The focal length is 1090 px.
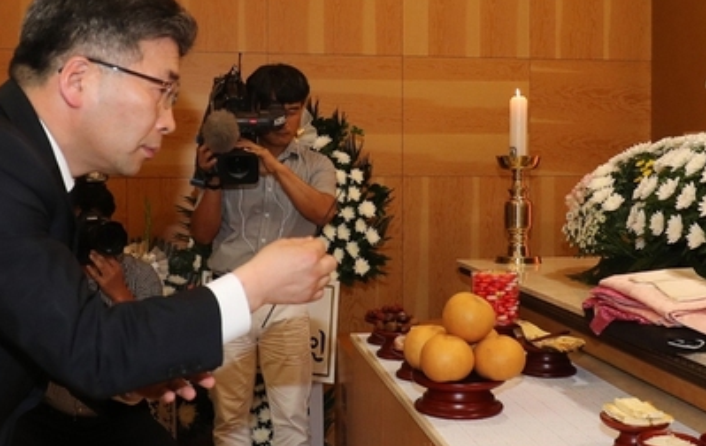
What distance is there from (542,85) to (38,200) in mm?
4397

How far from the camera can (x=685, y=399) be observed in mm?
2234

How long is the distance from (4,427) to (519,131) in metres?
2.56

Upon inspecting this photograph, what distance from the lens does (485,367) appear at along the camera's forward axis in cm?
236

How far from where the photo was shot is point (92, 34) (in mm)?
1523

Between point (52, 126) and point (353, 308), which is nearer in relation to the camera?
point (52, 126)

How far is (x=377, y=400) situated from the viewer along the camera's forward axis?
9.83 feet

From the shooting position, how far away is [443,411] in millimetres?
2291

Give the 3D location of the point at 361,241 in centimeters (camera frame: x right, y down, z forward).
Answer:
(4, 8, 479)

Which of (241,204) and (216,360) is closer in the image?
(216,360)

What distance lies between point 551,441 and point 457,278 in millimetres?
3424

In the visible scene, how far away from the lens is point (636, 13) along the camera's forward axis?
18.3 feet

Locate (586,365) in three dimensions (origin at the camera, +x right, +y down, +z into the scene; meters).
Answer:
(0.62, 0.38, 2.83)

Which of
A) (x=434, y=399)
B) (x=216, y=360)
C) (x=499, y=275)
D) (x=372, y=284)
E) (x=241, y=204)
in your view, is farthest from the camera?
(x=372, y=284)

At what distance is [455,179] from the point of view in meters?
5.49

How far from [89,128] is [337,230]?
3.18 meters

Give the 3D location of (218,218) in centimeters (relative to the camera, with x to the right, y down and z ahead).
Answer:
(-46, -1, 392)

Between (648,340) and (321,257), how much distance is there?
869 mm

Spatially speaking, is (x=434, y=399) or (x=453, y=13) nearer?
(x=434, y=399)

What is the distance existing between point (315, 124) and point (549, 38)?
1.45 m

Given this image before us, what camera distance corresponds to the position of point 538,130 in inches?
218

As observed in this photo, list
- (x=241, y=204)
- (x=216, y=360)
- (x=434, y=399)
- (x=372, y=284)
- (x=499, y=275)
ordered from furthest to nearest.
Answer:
1. (x=372, y=284)
2. (x=241, y=204)
3. (x=499, y=275)
4. (x=434, y=399)
5. (x=216, y=360)

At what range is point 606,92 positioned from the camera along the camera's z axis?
5.57 m
